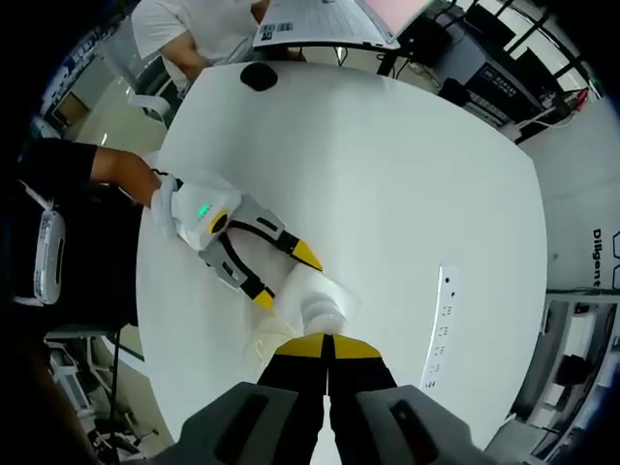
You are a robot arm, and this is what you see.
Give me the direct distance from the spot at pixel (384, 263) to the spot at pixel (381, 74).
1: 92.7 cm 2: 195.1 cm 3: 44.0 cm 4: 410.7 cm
3
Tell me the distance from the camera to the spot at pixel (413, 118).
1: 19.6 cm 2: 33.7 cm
2
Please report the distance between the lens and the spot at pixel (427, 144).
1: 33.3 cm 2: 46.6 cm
1
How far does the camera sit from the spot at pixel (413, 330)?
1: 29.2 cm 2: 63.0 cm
1
